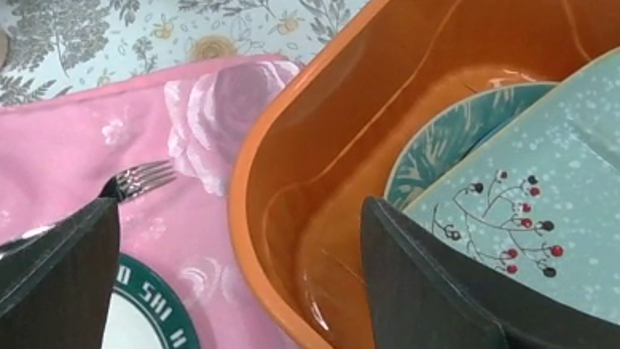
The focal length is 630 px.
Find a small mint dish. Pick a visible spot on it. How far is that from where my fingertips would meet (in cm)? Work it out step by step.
Where the fingertips would meet: at (238, 213), depth ≈ 14.9 cm
Small mint dish: at (464, 125), depth ≈ 40.1 cm
Ahead = object depth - fingertip depth = 40.1 - 14.9 = 25.2 cm
Right of the fingertips ≈ 14.3 cm
Down from the fingertips ≈ -2.4 cm
Distance = √(ahead² + right² + down²) = √(25.2² + 14.3² + (-2.4)²) = 29.1 cm
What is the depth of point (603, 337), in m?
0.069
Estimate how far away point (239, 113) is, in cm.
47.6
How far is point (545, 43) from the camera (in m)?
0.413
